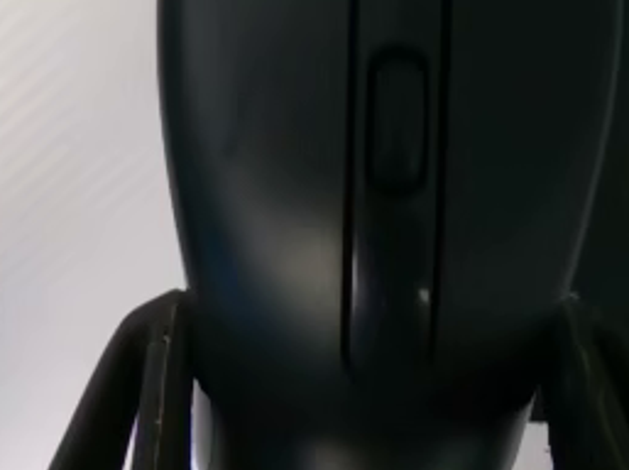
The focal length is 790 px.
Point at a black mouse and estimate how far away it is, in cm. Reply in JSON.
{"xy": [390, 47], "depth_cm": 9.3}
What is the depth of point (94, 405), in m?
0.099
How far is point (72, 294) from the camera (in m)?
0.253
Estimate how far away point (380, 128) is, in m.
0.094
